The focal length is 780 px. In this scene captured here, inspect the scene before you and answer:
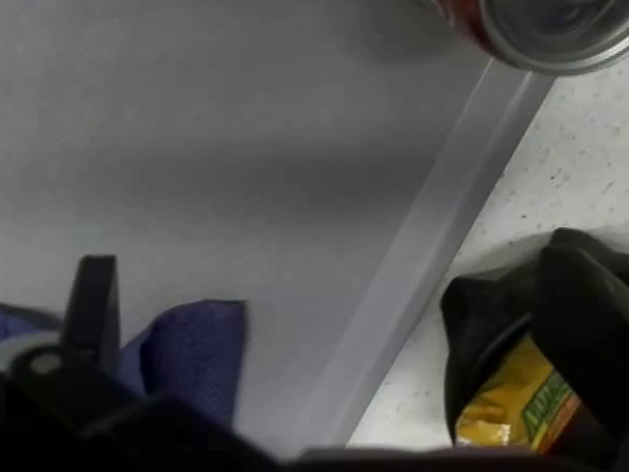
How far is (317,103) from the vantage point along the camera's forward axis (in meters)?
0.317

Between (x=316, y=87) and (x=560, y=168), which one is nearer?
(x=316, y=87)

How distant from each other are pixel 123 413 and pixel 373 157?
25.0 centimetres

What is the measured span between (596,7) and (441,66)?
0.121 m

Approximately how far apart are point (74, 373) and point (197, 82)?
0.206 meters

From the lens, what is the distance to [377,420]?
0.419 metres

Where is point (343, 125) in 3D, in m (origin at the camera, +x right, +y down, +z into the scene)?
(0.011, -0.045, 0.325)

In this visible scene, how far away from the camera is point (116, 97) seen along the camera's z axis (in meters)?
0.295

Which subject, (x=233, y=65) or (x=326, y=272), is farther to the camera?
(x=326, y=272)

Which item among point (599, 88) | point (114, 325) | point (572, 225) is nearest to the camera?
point (114, 325)

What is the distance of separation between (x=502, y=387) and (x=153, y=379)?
154 mm

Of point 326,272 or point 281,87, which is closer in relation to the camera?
point 281,87

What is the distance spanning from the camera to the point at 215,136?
0.314 m

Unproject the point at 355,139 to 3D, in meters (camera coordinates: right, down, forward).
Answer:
(0.016, -0.040, 0.329)

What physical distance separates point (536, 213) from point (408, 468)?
0.287 meters

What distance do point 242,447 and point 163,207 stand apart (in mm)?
242

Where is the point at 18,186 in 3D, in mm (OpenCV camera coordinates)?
(-121, -20, 304)

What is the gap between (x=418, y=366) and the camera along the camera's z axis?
0.406m

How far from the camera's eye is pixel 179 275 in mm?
343

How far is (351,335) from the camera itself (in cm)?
38.4

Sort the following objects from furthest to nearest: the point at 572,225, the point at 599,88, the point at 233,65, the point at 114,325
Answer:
the point at 572,225
the point at 599,88
the point at 233,65
the point at 114,325

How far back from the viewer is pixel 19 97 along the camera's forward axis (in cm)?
28.6

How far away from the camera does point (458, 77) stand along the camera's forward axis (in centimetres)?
32.6
